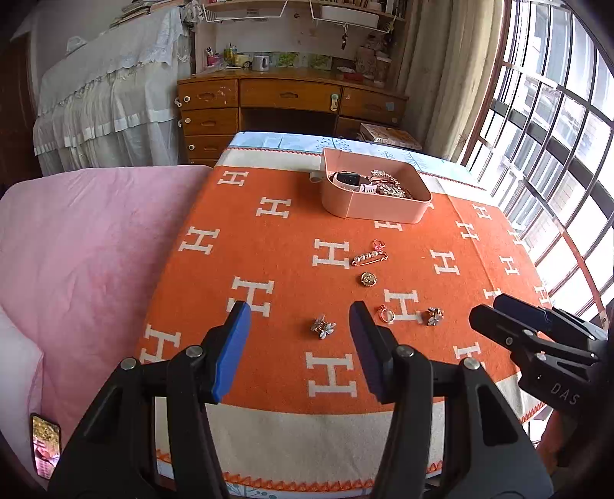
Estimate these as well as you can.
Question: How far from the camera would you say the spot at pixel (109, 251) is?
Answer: Estimated at 40.7 cm.

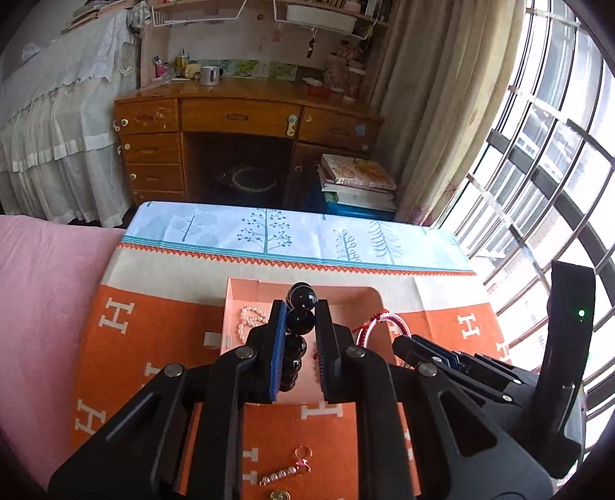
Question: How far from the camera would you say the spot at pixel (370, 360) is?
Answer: Estimated at 7.3 cm.

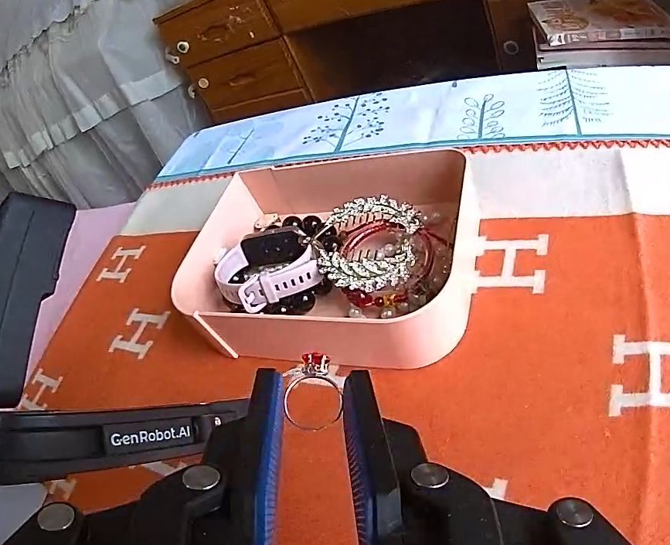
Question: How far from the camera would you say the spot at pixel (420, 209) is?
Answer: Estimated at 31.7 cm.

